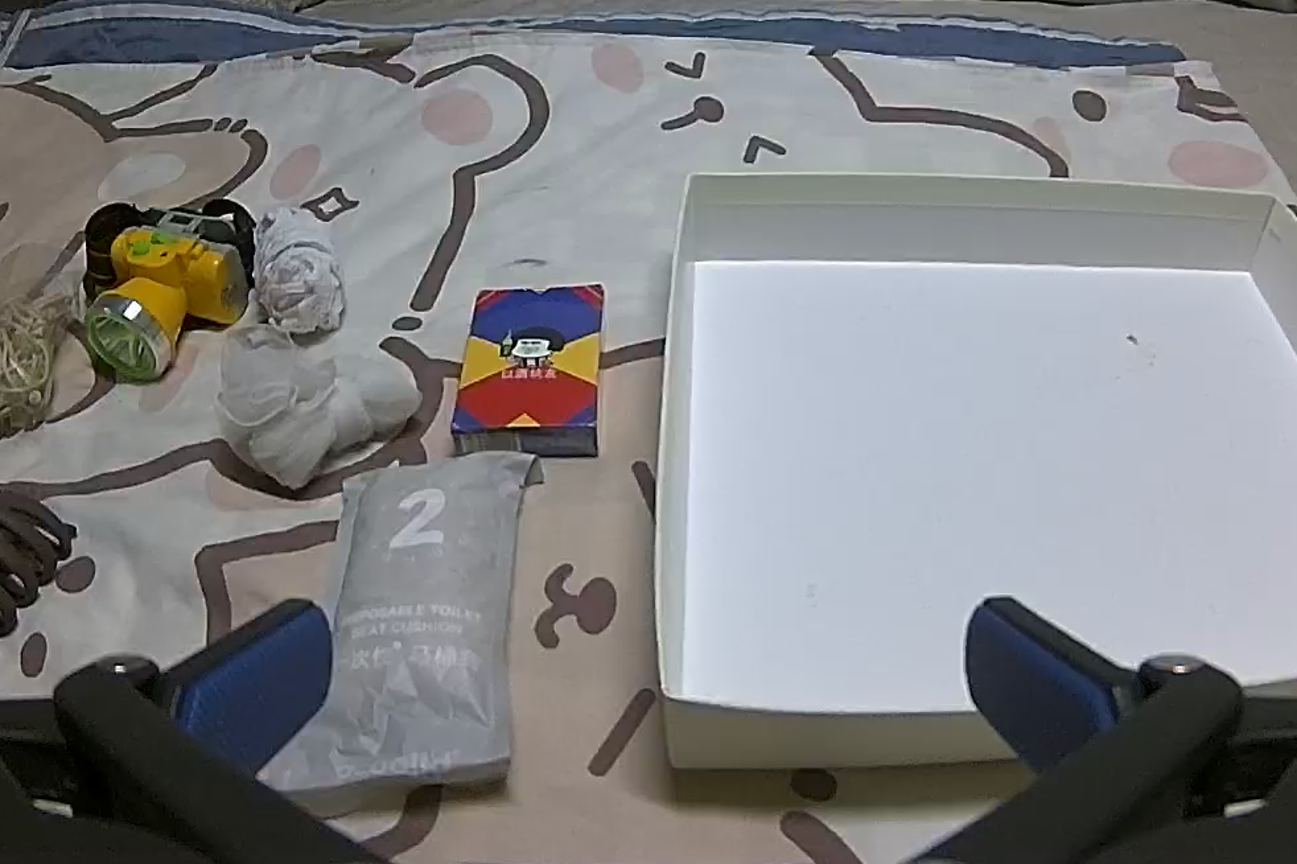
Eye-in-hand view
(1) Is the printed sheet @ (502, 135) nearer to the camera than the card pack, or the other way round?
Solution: card pack
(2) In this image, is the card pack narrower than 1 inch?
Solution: No
